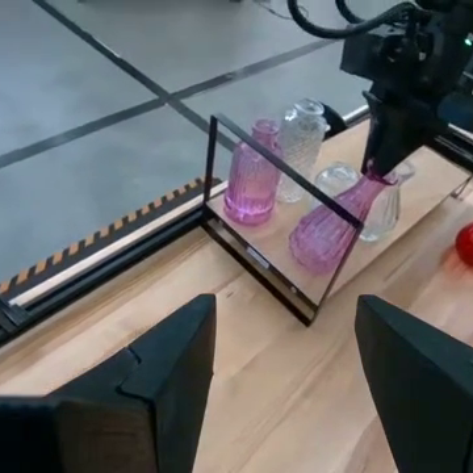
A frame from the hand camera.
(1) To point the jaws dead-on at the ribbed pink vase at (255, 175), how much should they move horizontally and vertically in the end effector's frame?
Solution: 1.0 centimeters to the left and 4.2 centimeters down
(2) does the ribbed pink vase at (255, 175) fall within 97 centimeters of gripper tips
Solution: yes
